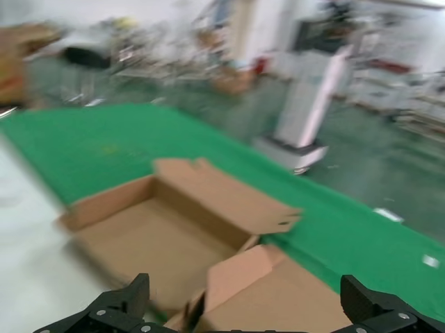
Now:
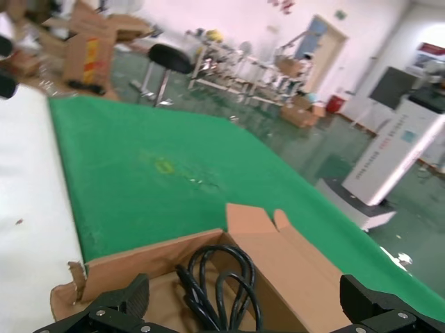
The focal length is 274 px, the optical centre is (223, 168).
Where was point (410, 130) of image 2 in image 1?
[312, 75]
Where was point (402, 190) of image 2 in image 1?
[330, 128]
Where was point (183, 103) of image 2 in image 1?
[110, 99]
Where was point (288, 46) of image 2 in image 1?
[199, 19]
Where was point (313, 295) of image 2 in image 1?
[225, 197]
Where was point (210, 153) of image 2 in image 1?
[140, 132]
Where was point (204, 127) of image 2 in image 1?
[131, 113]
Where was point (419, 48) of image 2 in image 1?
out of view
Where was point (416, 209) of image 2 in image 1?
[342, 141]
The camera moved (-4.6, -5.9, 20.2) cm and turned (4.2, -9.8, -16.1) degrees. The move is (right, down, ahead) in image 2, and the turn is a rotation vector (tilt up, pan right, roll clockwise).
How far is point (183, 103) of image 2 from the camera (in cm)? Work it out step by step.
Same point in image 1: (110, 99)
Lens distortion: small
Without the rotation = (110, 99) rotated by (-4.2, 9.8, 16.1) degrees = (182, 102)
Shift in x = 182 - 183 = -1 px, too small to triangulate
Estimated depth ≈ 357.7 cm
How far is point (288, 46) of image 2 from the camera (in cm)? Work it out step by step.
Same point in image 1: (199, 19)
Lens distortion: small
Without the rotation = (199, 19) rotated by (-4.2, 9.8, 16.1) degrees = (284, 48)
Shift in x = 284 - 288 = -4 px, too small to triangulate
Estimated depth ≈ 512.8 cm
